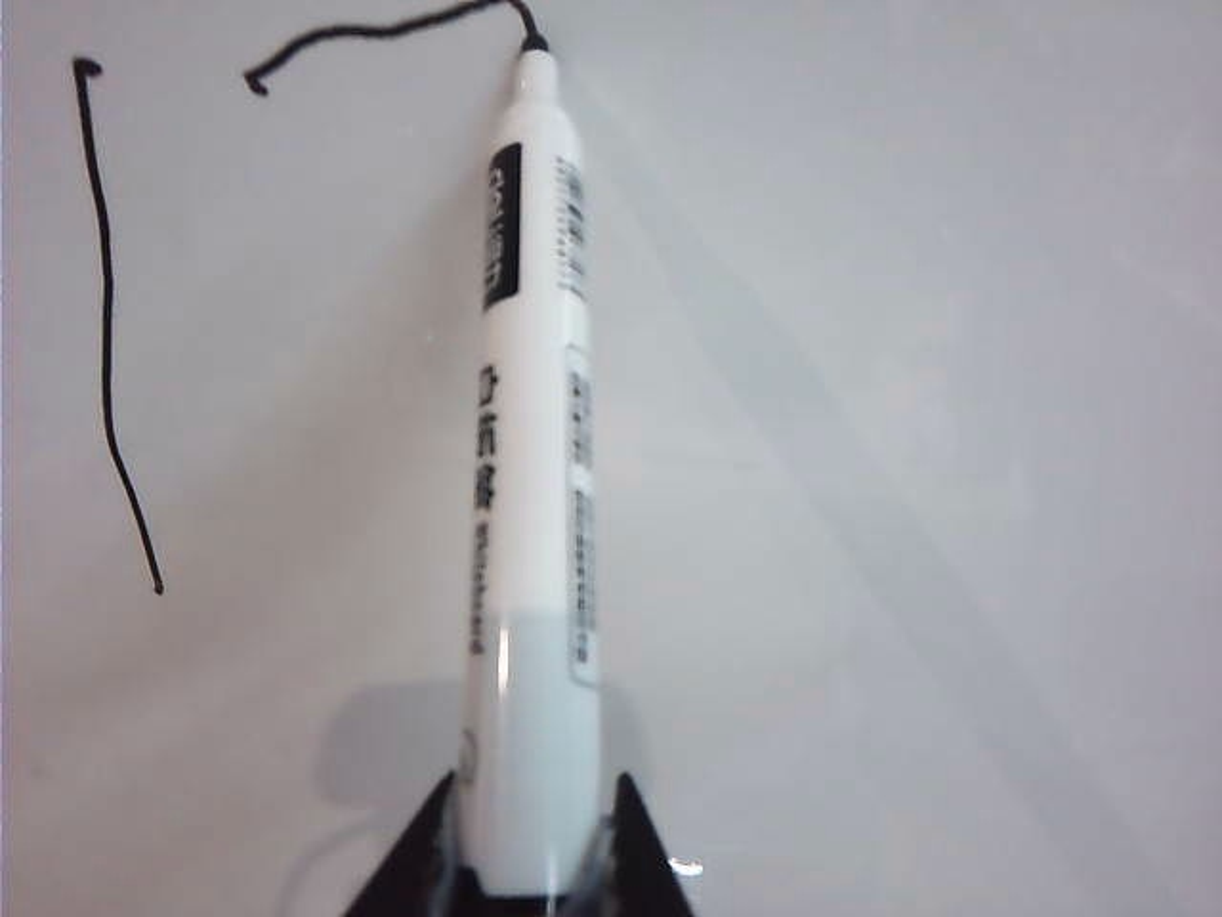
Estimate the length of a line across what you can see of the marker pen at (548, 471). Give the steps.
Real size: about 1.4 cm
Endpoints: (478, 473), (590, 471)
Apparent size = sqrt((590 - 478)^2 + (473 - 471)^2) = 112 px
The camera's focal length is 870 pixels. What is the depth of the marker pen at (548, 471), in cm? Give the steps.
Depth = focal length * real size / apparent size = 870 * 1.4 / 112 = 10.9 cm
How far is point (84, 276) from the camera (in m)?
0.18
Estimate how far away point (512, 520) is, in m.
0.10
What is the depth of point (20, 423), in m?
0.20
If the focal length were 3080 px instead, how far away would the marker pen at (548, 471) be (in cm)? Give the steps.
Depth = focal length * real size / apparent size = 3080 * 1.4 / 112 = 38.5 cm
